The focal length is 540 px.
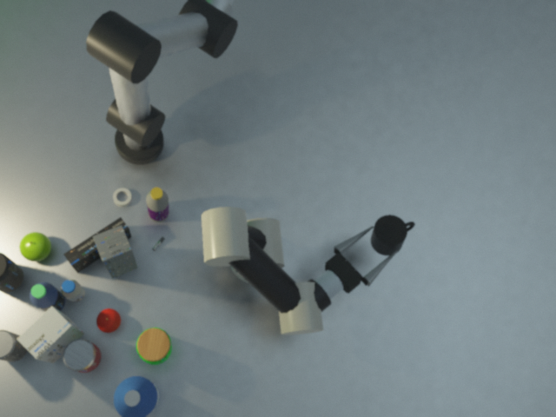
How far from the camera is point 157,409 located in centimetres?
132.6

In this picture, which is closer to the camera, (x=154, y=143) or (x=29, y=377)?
(x=29, y=377)

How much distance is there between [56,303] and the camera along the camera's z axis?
1.285m

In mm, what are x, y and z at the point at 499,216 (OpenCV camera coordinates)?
(680, 25, 1676)

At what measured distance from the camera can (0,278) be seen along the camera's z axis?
1.236m

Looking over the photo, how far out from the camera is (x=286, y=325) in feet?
4.256

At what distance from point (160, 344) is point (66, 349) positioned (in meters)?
0.216

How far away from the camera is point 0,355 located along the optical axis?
119.1 centimetres

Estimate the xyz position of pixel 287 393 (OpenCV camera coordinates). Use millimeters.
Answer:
(24, 482, 1394)

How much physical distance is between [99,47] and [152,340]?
67.2 centimetres

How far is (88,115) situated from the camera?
154.7 centimetres

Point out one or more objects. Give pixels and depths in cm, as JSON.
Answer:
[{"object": "box", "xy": [115, 251], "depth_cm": 123.8}, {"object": "bottle", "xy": [72, 290], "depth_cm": 128.5}, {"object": "mug", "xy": [389, 234], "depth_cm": 138.2}]

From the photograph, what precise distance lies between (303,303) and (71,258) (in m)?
0.590

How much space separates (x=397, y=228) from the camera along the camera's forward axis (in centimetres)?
138.8

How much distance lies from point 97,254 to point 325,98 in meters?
0.843

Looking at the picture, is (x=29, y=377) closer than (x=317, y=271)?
Yes

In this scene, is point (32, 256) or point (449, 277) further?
point (449, 277)

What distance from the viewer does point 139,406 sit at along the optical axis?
1.068 metres
